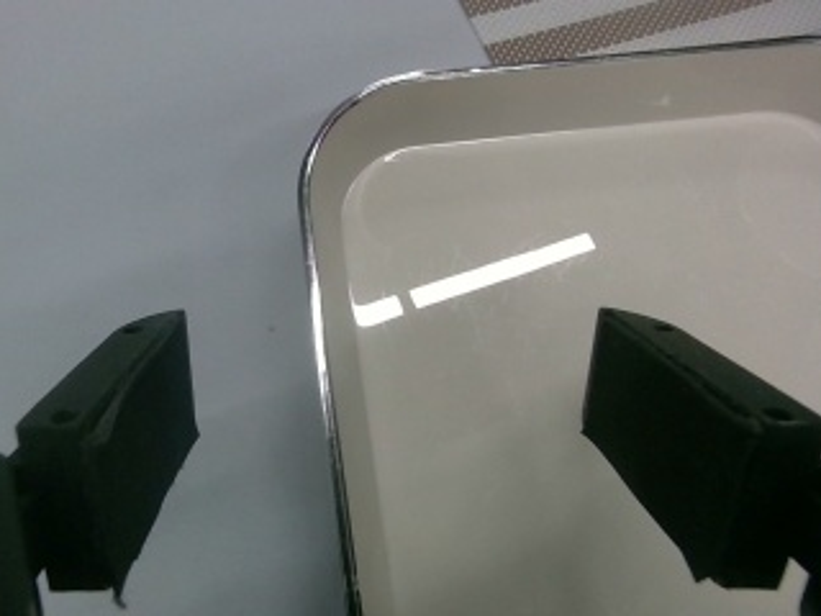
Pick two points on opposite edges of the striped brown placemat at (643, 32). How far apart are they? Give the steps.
Actual size: about 10.2 cm
Endpoints: (478, 32), (812, 32)
Size in pixels = 812 - 478 = 334 px
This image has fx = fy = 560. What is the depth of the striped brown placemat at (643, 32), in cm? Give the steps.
Distance from the camera = focal length * actual size / size in pixels = 560 * 10.2 / 334 = 17.1 cm
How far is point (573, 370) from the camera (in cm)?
13.6
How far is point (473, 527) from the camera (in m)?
0.126
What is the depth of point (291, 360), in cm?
13.8
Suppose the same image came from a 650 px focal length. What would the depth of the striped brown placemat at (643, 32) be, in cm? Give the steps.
Distance from the camera = focal length * actual size / size in pixels = 650 * 10.2 / 334 = 19.9 cm
